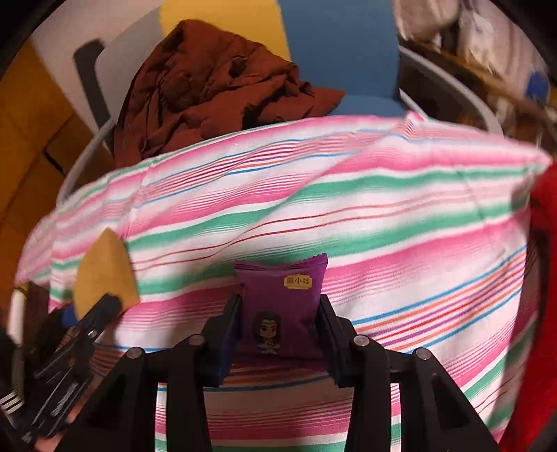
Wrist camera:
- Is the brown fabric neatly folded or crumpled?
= Crumpled
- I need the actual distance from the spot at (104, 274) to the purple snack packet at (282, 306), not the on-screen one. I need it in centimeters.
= 14.2
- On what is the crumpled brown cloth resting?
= A chair
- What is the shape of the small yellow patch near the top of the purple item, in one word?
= Rectangular
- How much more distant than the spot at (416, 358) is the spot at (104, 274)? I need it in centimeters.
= 6.5
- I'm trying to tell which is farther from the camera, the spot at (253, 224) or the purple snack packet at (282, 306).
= spot at (253, 224)
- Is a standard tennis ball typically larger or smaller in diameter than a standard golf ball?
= A standard tennis ball is larger in diameter than a standard golf ball.
